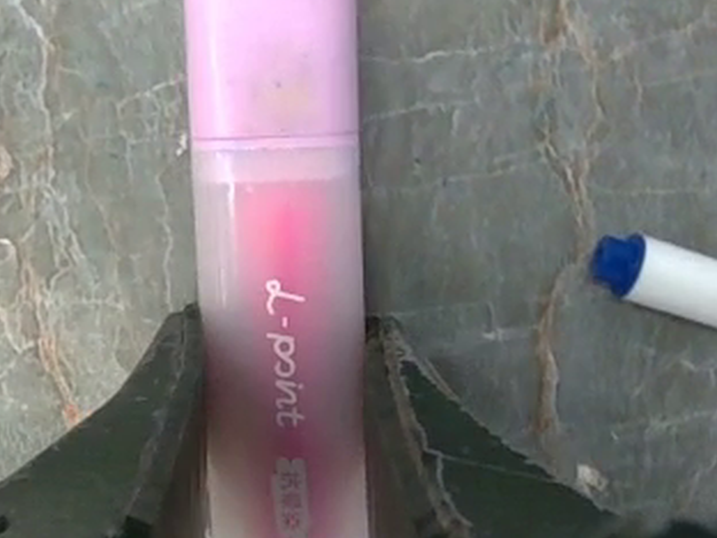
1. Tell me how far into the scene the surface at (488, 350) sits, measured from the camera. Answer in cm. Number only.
15.6
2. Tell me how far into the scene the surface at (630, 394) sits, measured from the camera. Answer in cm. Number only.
15.8
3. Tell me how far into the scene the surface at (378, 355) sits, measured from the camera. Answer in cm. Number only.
12.6
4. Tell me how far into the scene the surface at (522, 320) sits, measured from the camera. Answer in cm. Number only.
15.6
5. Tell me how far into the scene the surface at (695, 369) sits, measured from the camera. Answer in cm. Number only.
15.8
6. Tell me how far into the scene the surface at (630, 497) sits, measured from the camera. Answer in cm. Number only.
16.1
